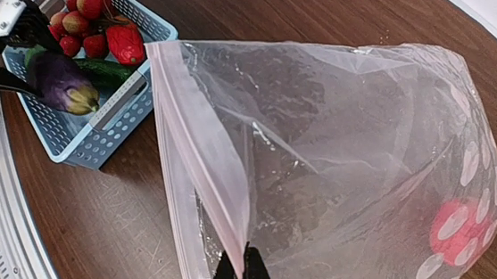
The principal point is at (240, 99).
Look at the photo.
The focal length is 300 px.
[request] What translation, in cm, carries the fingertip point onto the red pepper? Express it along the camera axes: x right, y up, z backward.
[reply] (-16.1, 13.8, -30.4)
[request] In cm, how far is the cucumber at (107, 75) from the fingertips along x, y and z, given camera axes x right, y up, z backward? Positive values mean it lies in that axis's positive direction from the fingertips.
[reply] (-18.2, 8.8, -29.4)
